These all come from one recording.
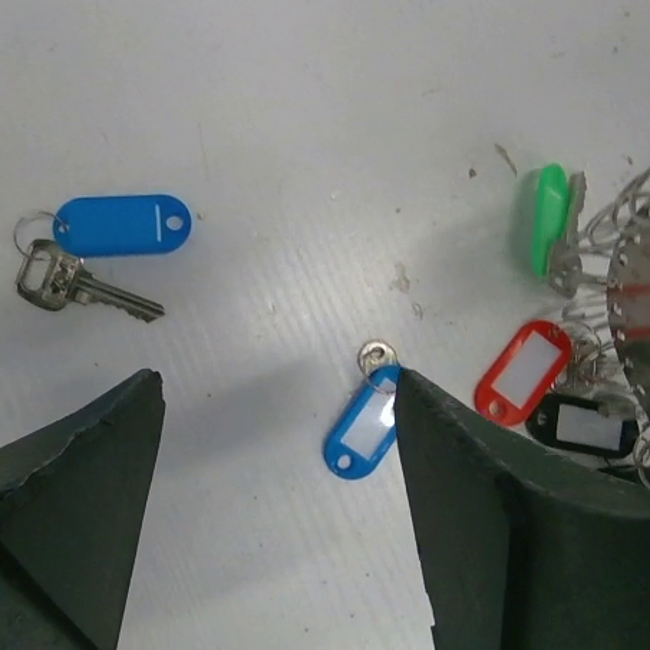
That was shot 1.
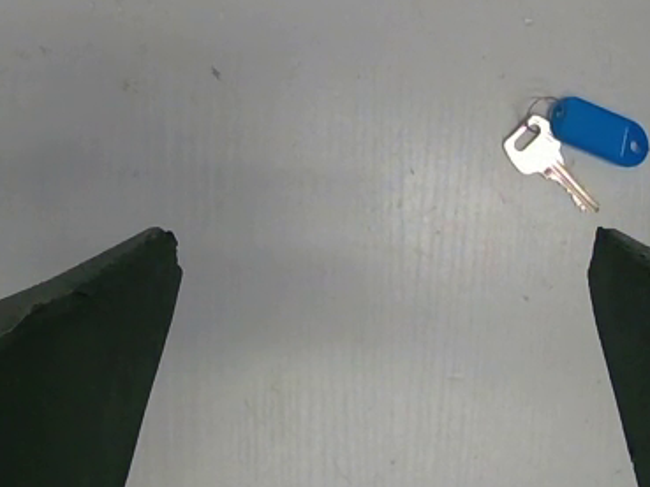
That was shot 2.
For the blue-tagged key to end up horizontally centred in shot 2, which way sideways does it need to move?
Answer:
left
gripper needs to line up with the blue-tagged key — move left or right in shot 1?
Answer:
left
